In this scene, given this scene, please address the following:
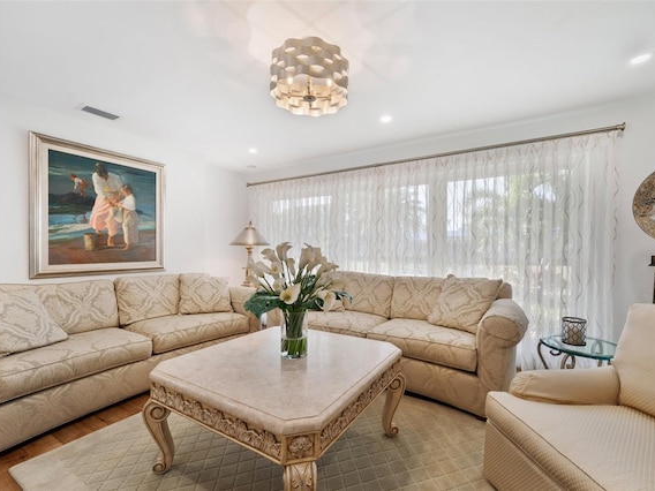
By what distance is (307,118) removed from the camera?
2.79 meters

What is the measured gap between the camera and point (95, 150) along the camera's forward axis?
9.83 ft

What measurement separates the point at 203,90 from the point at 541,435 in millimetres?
2912

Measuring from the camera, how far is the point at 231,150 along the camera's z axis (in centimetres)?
369

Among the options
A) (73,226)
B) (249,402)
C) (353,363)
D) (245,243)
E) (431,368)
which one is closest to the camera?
(249,402)

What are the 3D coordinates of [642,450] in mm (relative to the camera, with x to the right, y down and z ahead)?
(1153, 746, 1010)

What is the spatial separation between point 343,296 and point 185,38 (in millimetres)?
1759

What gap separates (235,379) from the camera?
1363mm

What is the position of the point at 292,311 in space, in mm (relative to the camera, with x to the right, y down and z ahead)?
(-185, 359, 1582)

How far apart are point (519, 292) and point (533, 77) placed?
1835 mm

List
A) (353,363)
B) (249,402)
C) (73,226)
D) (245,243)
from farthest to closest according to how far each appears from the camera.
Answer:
(245,243)
(73,226)
(353,363)
(249,402)

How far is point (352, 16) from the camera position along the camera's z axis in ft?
4.89

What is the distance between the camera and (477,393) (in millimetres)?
2003

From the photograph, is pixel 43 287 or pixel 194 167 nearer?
pixel 43 287

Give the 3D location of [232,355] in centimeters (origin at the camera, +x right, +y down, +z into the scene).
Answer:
(-53, 62, 166)

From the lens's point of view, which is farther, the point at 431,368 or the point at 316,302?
the point at 431,368

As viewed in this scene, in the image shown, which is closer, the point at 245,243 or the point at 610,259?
the point at 610,259

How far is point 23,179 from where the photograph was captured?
8.50 feet

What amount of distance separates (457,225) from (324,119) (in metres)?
1.74

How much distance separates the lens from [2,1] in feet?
4.97

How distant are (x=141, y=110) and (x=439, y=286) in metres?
3.22

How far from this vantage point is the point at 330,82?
1.62m

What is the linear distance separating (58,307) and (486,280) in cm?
365
